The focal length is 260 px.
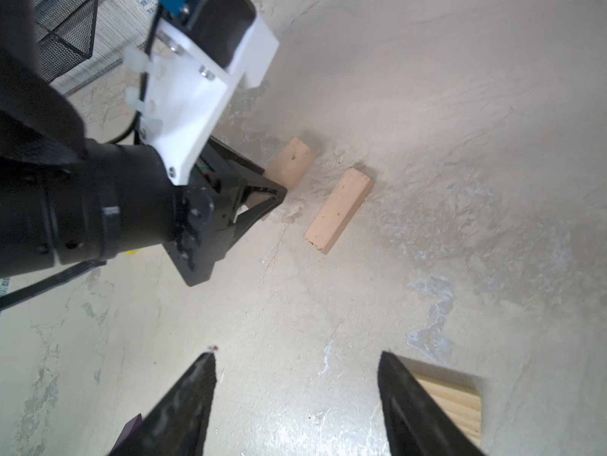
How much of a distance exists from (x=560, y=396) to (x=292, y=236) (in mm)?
212

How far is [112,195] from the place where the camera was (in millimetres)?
119

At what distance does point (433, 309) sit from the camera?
7.77 inches

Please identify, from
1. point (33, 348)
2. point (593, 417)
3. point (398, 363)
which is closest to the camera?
point (398, 363)

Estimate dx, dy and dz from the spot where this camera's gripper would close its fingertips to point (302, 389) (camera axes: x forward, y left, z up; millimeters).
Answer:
(131, -2, -82)

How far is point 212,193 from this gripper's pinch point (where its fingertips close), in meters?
0.088

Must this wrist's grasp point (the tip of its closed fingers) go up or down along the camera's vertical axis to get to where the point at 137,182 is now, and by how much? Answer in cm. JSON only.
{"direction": "up", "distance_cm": 7.1}

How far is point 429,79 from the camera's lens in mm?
233

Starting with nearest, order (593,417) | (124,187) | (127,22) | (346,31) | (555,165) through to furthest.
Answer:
(124,187), (593,417), (555,165), (346,31), (127,22)

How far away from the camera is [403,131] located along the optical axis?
234 millimetres

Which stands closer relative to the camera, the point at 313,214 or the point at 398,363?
the point at 398,363

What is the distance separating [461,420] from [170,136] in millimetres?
237

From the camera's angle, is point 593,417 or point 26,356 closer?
point 593,417

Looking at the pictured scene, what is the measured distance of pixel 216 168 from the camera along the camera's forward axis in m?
0.146

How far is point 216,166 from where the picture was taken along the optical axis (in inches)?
5.80

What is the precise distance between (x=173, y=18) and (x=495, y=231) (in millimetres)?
230

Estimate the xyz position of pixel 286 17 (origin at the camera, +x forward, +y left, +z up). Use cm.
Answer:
(32.9, 2.3, 25.5)

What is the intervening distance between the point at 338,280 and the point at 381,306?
0.041 meters

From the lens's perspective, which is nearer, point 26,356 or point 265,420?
point 265,420

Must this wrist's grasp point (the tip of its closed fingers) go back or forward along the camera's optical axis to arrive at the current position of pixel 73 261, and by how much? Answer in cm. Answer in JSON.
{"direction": "forward", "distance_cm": 2.1}

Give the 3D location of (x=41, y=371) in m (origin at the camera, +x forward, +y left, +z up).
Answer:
(0.403, 0.423, -0.216)

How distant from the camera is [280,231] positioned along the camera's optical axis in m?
0.267

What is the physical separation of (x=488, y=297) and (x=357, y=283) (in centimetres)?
9.2

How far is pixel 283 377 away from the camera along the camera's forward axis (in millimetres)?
235

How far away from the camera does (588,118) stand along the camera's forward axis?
18.2cm

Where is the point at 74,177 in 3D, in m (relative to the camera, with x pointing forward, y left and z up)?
(0.111, 0.102, 0.021)

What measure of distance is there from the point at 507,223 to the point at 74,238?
10.24 inches
